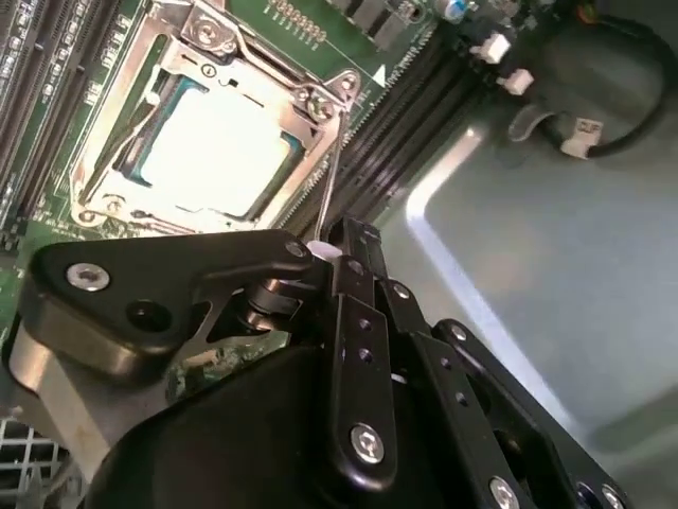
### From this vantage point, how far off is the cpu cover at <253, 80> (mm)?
~136 mm

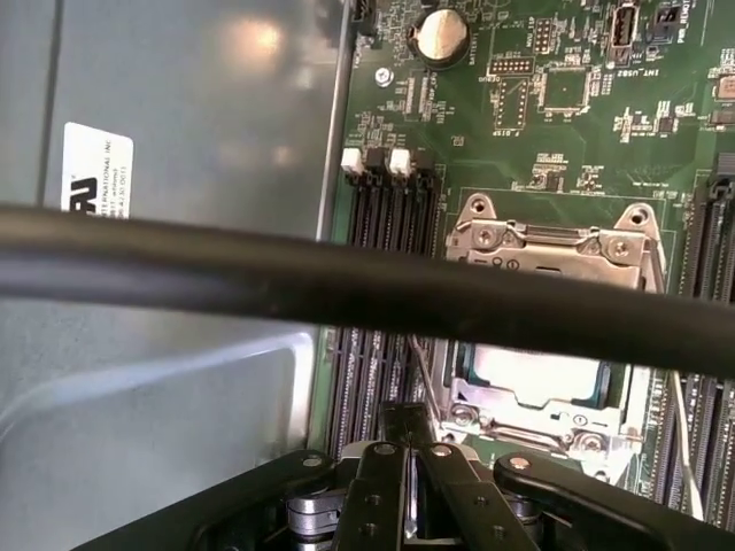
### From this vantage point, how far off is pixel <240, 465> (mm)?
~170 mm

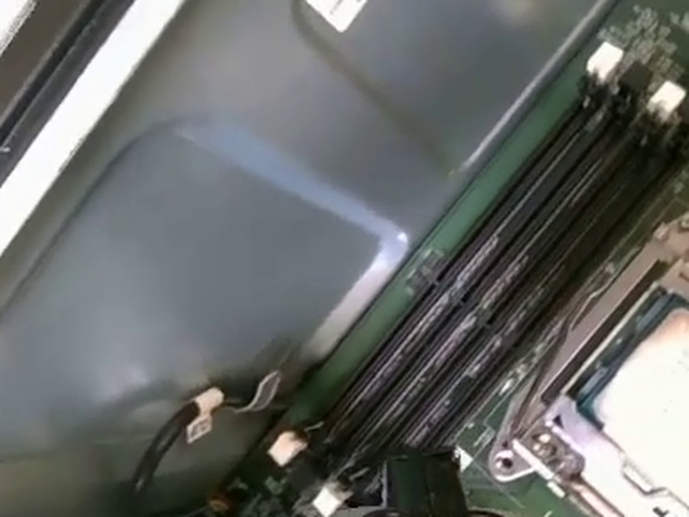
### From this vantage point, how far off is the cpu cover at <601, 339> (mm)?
~196 mm

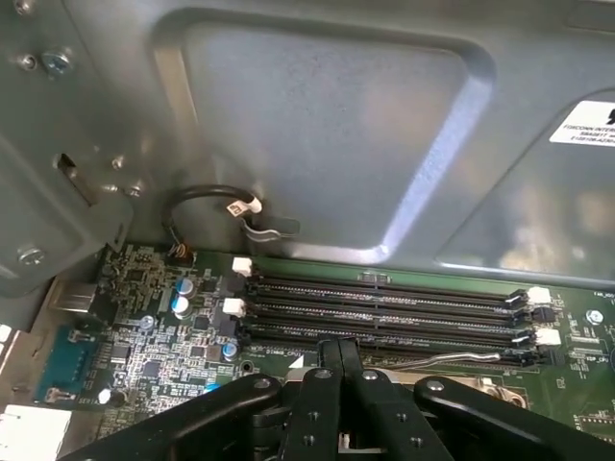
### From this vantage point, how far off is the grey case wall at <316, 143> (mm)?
~130 mm

